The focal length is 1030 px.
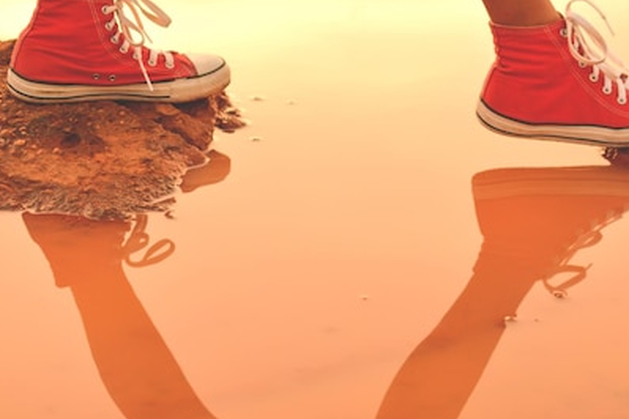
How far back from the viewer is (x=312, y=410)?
109 cm

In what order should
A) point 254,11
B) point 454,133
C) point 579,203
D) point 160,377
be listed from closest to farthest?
1. point 160,377
2. point 579,203
3. point 454,133
4. point 254,11

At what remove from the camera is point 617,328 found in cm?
125

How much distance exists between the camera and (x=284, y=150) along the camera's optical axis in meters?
1.92

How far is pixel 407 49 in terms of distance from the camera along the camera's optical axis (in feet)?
8.44

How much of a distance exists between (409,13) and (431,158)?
3.76 feet

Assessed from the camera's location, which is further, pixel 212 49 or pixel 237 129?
pixel 212 49

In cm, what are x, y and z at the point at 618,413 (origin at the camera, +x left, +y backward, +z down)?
(-31, -106, 21)

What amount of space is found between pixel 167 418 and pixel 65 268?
0.43m

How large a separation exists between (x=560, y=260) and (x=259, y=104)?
0.93 m

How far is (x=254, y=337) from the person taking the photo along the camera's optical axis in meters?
1.24

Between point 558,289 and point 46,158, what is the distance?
2.94 ft

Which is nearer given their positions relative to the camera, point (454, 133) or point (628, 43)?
point (454, 133)

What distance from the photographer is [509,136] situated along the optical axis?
1.91 m

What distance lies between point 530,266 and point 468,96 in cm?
86

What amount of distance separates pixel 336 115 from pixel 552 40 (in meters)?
0.48

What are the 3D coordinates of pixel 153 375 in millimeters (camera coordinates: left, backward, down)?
(180, -1156, 186)

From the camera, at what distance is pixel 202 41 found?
8.73 feet

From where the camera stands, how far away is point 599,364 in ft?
3.79

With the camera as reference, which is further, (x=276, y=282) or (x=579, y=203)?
(x=579, y=203)

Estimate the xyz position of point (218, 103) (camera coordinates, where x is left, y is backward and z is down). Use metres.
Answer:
(0.20, -2.17, -0.22)

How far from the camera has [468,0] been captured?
3.06 m

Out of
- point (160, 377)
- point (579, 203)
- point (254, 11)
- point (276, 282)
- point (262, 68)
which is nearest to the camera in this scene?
point (160, 377)
